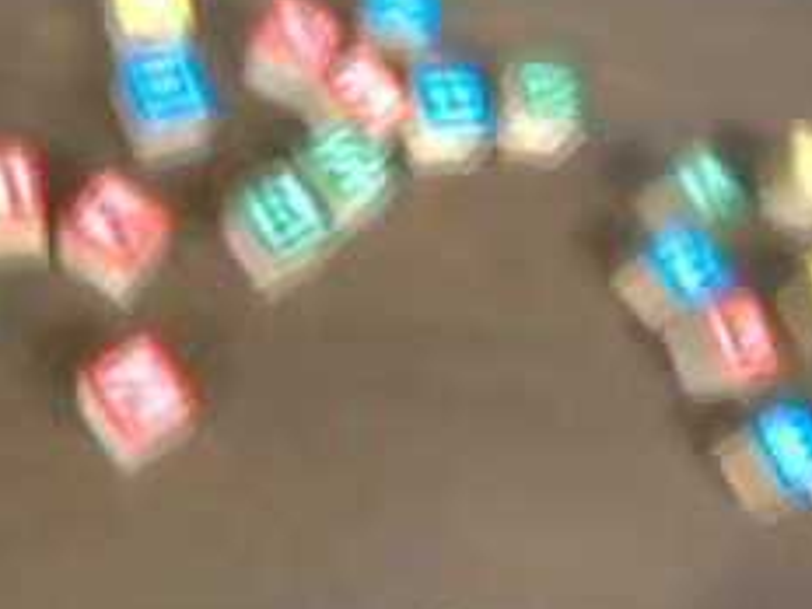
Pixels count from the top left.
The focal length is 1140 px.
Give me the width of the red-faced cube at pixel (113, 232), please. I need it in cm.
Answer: 3.9
